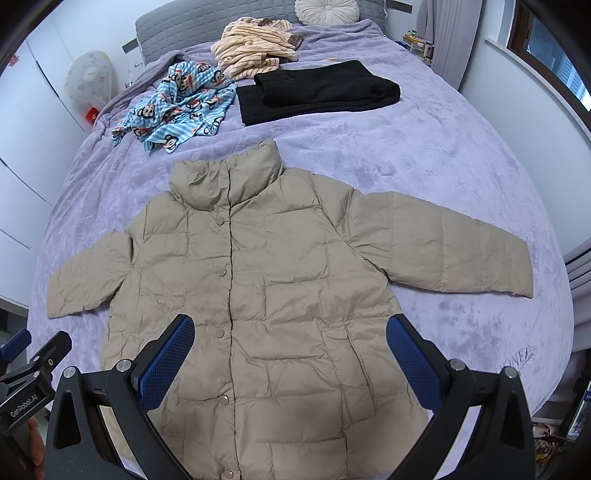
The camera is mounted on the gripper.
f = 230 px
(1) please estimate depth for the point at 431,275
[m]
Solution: 0.298 meters
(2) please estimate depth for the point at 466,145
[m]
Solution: 0.428 meters
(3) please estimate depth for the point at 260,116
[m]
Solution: 0.510 meters
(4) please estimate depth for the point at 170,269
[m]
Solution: 0.369 meters
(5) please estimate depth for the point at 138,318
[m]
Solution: 0.328 meters
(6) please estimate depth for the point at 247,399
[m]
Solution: 0.259 meters
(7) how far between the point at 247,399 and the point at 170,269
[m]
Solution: 0.254 meters
